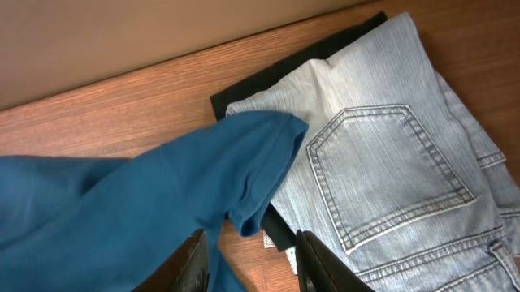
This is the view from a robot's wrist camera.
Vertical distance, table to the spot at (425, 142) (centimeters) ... 6.5
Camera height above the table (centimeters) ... 33.1
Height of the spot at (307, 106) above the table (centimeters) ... 5.1
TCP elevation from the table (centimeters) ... 23.3
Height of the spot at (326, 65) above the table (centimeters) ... 5.0
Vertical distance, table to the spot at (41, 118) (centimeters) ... 0.0
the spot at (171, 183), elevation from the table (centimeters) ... 4.2
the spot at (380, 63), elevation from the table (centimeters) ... 7.1
